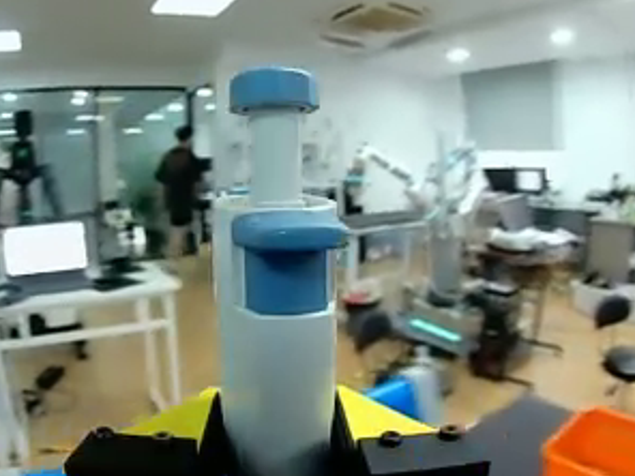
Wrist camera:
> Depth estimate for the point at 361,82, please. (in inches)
The depth is 213.3 inches.
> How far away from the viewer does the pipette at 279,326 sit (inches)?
Close to 3.4 inches.
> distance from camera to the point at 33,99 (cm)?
Estimated at 466.8 centimetres.
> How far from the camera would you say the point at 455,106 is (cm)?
The camera is 640.0 centimetres from the point at 455,106.
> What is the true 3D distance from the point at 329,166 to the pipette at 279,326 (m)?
About 5.222 metres.
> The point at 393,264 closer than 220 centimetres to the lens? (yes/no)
no
